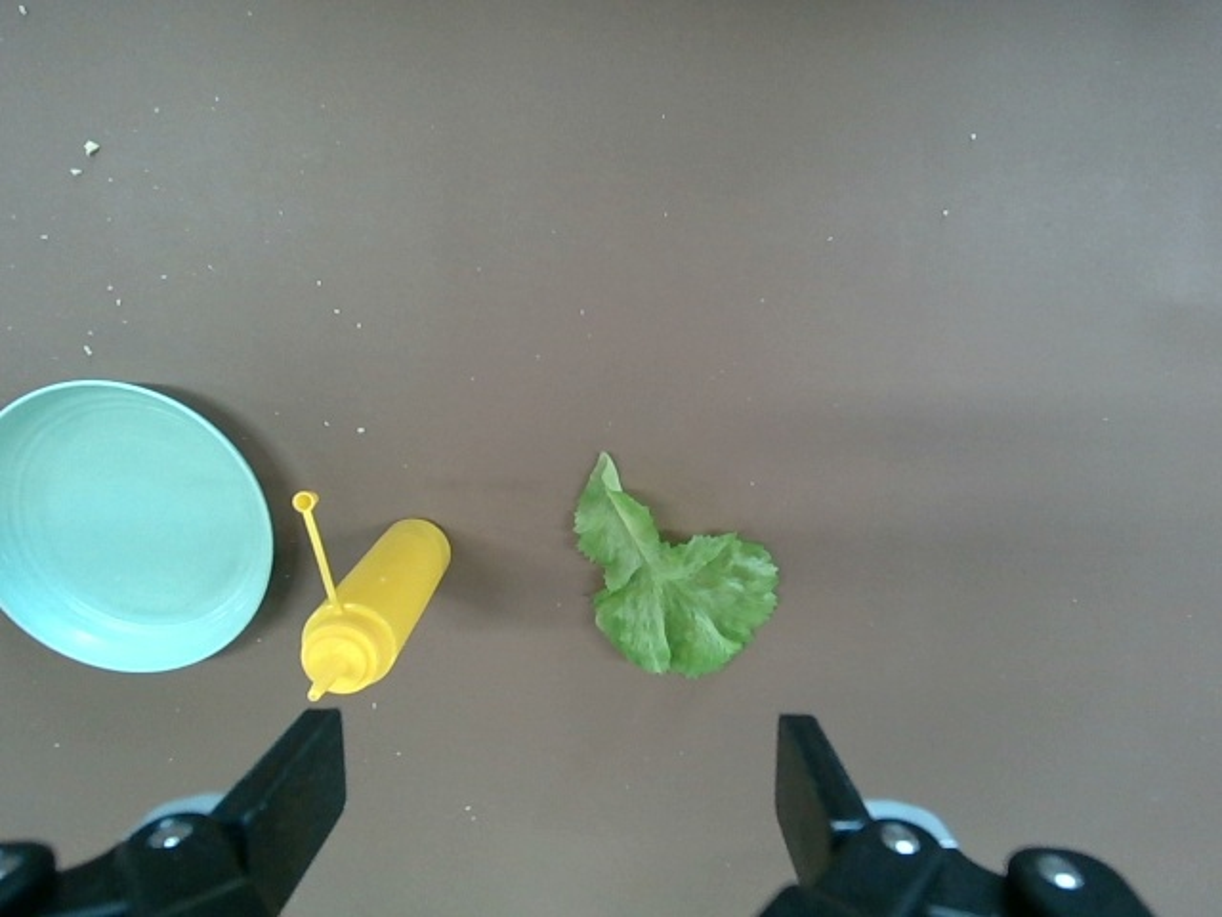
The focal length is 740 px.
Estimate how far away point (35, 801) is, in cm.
55.0
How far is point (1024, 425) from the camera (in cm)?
48.6
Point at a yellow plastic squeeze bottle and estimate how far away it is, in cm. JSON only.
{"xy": [354, 639], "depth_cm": 35.5}
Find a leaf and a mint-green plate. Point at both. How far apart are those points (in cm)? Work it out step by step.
Leaf: pixel (680, 606), depth ≈ 50.4 cm
Mint-green plate: pixel (134, 511), depth ≈ 49.1 cm
Offset in the image plane ≈ 37.2 cm
Depth offset = 50.4 - 49.1 = 1.3 cm
Distance = √(offset in the image plane² + depth offset²) = √(37.2² + 1.3²) = 37.2 cm
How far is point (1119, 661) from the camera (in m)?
0.527
